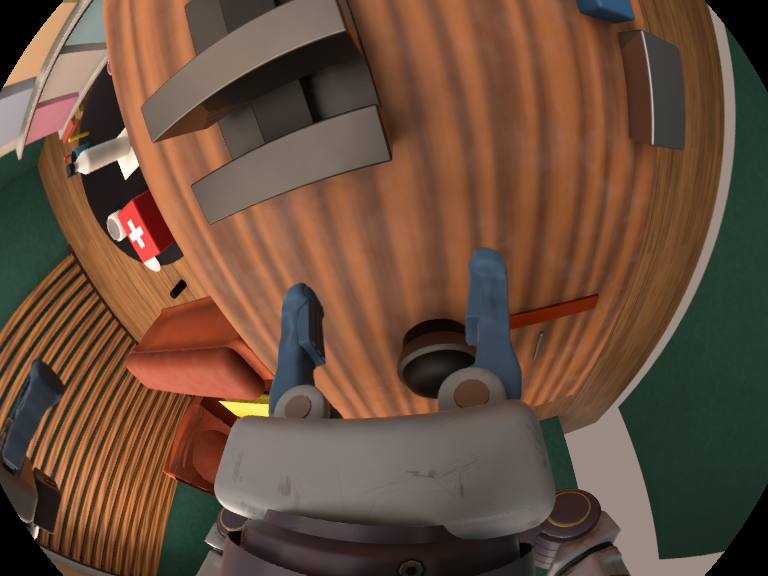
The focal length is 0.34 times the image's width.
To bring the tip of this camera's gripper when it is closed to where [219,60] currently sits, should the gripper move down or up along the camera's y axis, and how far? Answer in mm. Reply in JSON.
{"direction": "up", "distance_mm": 132}

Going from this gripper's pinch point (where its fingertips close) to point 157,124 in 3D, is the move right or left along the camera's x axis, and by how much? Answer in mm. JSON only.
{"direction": "left", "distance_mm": 162}

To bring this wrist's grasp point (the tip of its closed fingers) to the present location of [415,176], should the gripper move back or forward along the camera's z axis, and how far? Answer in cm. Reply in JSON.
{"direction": "forward", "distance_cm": 12.2}

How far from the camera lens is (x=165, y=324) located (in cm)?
75.0

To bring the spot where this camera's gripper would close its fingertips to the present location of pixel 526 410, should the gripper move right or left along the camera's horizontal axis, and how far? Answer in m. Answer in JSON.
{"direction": "right", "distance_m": 0.024}

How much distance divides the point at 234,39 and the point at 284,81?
2.58 inches

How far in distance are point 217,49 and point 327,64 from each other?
0.271ft

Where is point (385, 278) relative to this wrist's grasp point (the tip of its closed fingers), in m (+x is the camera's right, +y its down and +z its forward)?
(-0.001, -0.009, 0.200)

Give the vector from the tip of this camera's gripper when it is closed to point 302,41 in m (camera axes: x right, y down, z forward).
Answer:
(-0.046, -0.128, -0.035)

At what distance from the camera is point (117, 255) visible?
1256 millimetres

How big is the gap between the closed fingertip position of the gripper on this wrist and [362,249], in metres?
0.183

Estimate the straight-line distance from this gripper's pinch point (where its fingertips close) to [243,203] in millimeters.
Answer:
135

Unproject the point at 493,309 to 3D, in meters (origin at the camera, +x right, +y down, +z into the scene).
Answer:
(0.037, 0.007, 0.082)

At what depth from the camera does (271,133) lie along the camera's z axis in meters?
0.181

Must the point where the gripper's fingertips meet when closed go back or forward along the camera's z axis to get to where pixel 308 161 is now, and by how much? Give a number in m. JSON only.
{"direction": "forward", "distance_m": 0.031}

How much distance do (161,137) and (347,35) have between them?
145 millimetres

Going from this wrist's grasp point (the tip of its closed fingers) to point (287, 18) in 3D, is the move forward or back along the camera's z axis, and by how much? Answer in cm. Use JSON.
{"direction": "back", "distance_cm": 4.5}

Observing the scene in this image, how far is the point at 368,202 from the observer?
264 millimetres

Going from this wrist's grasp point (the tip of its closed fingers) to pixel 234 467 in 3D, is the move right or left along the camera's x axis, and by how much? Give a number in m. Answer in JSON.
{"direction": "left", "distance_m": 0.037}

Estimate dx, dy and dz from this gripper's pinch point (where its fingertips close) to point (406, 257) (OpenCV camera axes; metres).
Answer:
(0.023, -0.034, 0.181)
